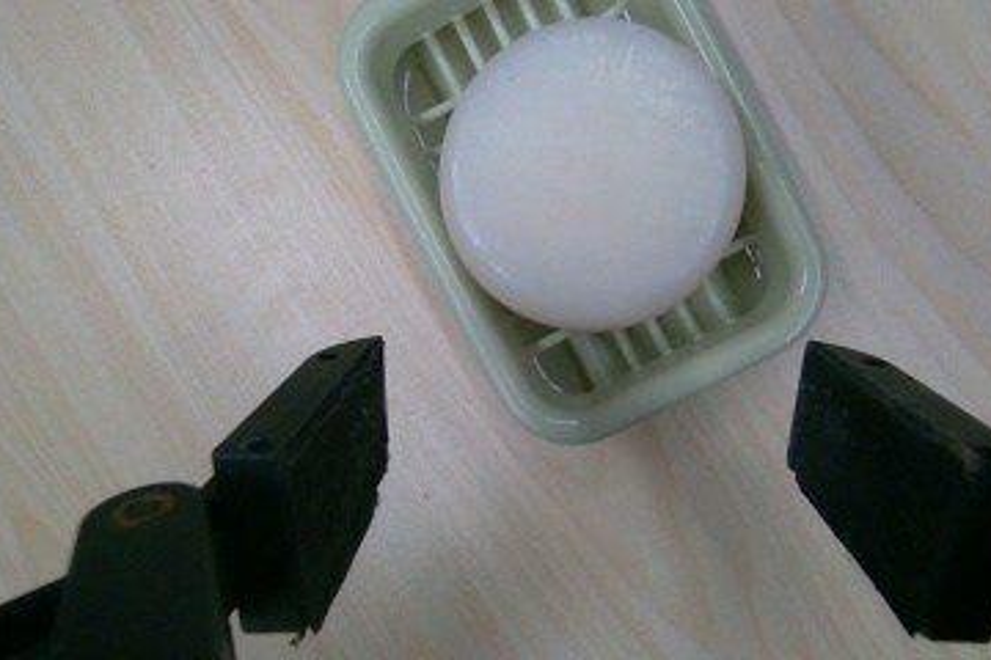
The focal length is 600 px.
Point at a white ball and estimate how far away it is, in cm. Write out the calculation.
Location: (593, 163)
Edge pixels: (441, 174), (744, 174)
Size in the image = 744 - 441 = 303 px
Physical size ~ 6.3 cm
Depth = focal length * physical size / size in the image = 600 * 6.3 / 303 = 12.5 cm
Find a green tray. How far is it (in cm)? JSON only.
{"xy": [582, 383], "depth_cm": 16.0}
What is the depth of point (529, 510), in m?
0.179
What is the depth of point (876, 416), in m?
0.078
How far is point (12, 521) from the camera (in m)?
0.191
